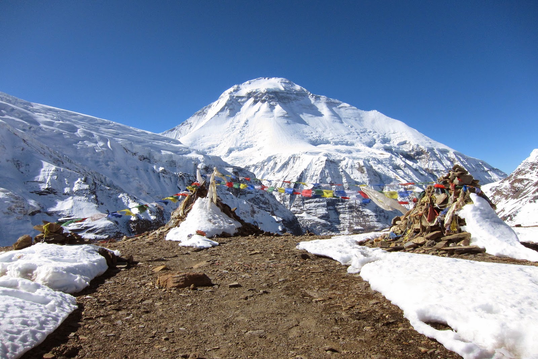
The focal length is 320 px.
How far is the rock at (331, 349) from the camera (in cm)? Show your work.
Endpoints: (322, 348), (338, 350)
True size ≈ 17.2 cm
Apparent size = √((338 - 322)² + (350 - 348)²) = 16 px
Depth = focal length × true size / apparent size = 320 × 17.2 / 16 = 344.0 cm
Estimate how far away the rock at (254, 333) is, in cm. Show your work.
Endpoints: (245, 333), (265, 333)
True size ≈ 24.2 cm
Apparent size = 265 - 245 = 20 px
Depth = focal length × true size / apparent size = 320 × 24.2 / 20 = 387.2 cm
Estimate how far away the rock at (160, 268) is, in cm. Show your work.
Endpoints: (152, 270), (167, 266)
True size ≈ 35.0 cm
Apparent size = √((167 - 152)² + (270 - 266)²) = 16 px
Depth = focal length × true size / apparent size = 320 × 35.0 / 16 = 700.0 cm
